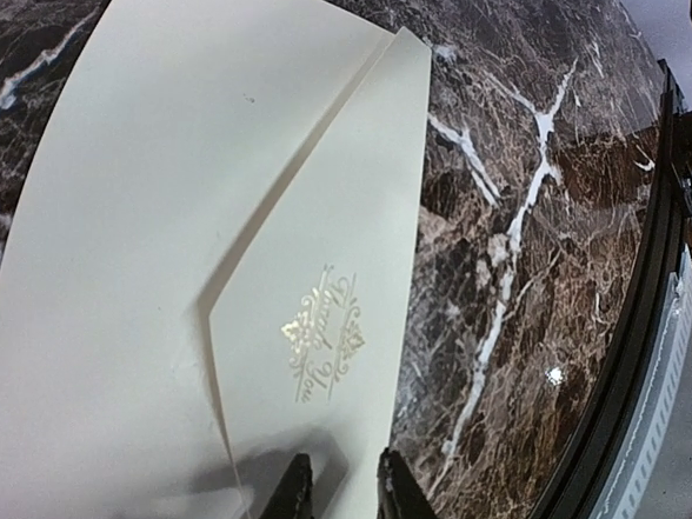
estimated depth of the gold emblem located at [321, 345]	0.105 m.
shallower of the spot at pixel [438, 65] and the spot at pixel [392, 364]	The spot at pixel [392, 364].
sensor-to-spot at pixel [201, 231] distance	0.094 m.
sensor-to-spot at pixel [464, 120] distance	0.148 m.
